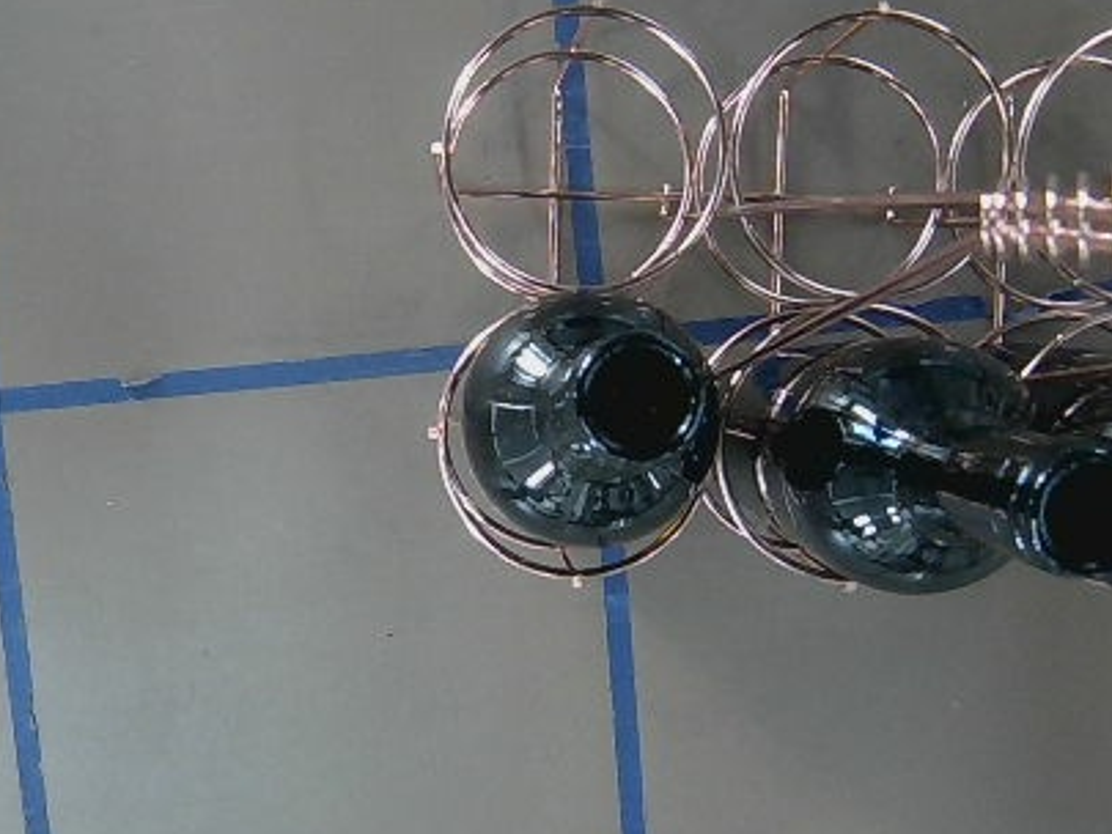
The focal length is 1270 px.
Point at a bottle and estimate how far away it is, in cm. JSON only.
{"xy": [588, 399], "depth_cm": 25.0}
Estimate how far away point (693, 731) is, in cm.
51.7
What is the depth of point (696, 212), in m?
0.489
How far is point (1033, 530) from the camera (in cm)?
25.2
